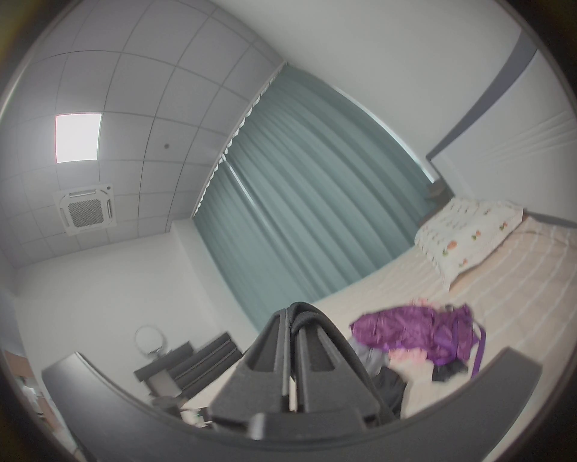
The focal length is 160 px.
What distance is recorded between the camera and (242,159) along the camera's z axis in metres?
2.09

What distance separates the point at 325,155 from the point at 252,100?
1.41m

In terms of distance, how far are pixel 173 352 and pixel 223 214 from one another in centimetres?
228.5

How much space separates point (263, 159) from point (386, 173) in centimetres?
143.7

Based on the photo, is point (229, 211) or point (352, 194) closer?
point (352, 194)

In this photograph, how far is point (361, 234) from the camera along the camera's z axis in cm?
144.6

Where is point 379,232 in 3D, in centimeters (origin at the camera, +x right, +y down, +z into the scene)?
(87.2, 1.4, 135.3)

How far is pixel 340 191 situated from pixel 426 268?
3.472 ft

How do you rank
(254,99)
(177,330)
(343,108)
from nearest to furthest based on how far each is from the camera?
1. (343,108)
2. (254,99)
3. (177,330)

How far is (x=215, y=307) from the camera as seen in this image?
243.0 cm

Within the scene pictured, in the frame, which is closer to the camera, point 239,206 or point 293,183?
point 293,183

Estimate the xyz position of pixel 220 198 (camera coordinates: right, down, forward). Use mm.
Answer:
(-1153, -550, 2479)

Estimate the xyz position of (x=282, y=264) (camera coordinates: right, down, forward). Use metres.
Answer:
(-0.076, 0.428, 1.998)

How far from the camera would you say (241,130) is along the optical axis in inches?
79.14

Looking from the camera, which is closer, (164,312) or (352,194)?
(352,194)

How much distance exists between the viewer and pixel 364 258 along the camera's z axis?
1.46 meters

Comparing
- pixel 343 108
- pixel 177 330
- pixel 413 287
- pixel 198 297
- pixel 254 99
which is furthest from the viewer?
pixel 198 297

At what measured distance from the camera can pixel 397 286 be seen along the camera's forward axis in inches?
28.37

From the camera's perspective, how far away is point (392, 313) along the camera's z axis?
16.57 inches

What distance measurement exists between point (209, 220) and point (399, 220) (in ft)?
9.67

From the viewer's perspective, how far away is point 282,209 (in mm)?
1870

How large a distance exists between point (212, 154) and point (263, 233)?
1546mm

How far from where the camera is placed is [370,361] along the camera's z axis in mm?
357
